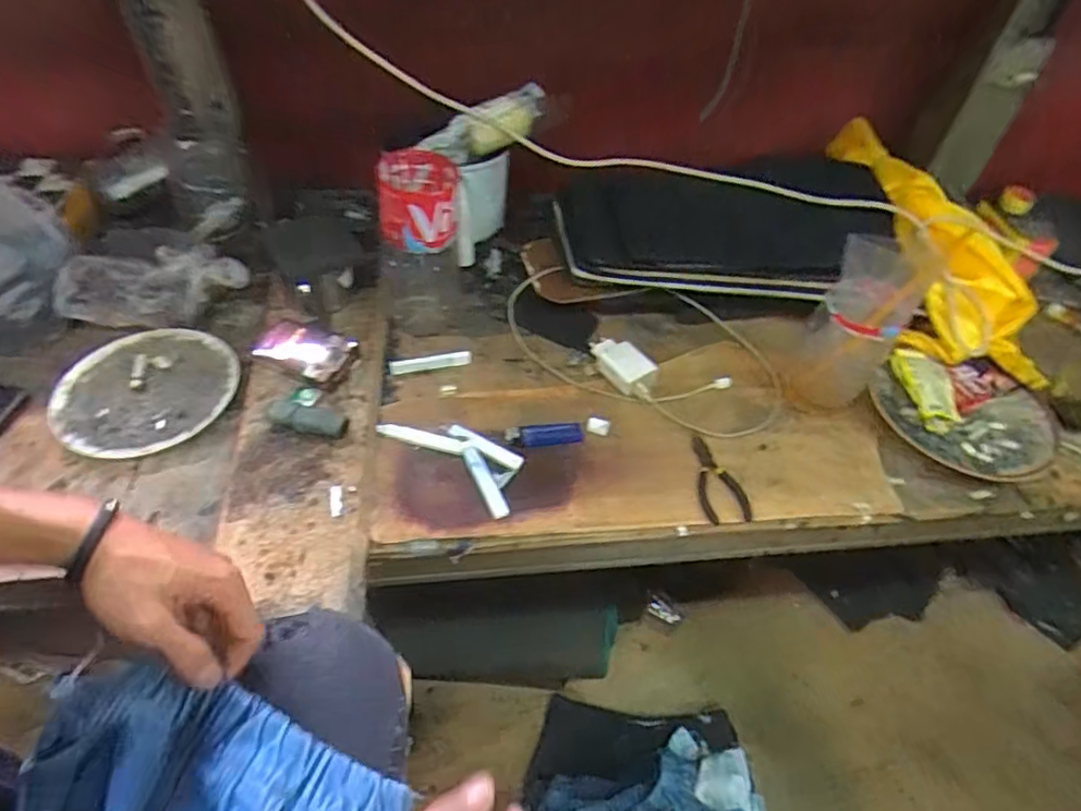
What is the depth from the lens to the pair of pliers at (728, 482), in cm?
66.3
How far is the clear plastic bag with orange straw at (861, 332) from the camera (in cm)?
69.9
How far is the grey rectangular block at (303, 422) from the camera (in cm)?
63.9
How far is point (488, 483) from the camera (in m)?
0.629
